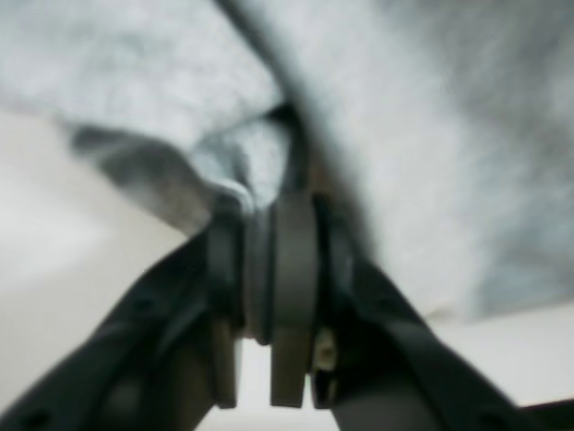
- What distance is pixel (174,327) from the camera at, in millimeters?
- Depth: 80mm.
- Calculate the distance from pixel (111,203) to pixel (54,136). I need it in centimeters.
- It's about 2.7cm.
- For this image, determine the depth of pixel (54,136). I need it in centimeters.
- That's 15.8cm.
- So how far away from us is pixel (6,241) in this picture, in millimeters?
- Roughly 183mm from the viewpoint.
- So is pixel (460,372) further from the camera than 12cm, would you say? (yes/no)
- no
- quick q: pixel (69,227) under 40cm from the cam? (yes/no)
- yes
